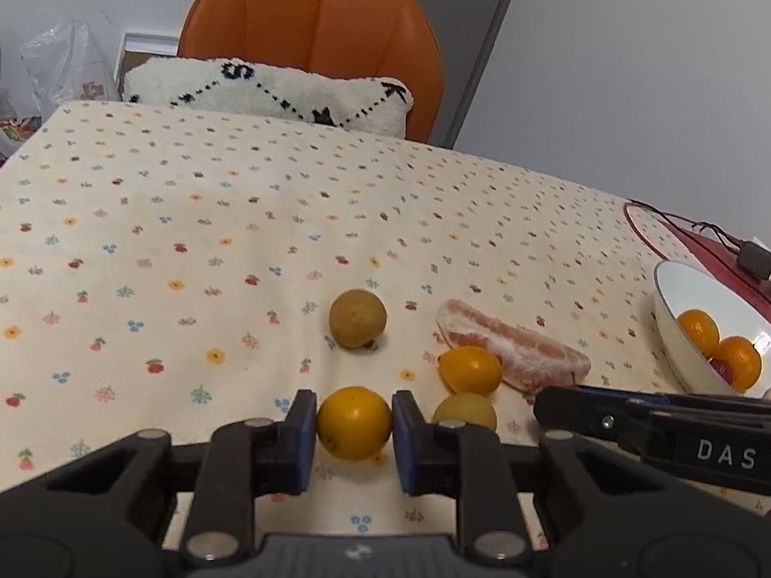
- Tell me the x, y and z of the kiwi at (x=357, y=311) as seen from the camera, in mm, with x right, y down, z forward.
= 0, 11, 216
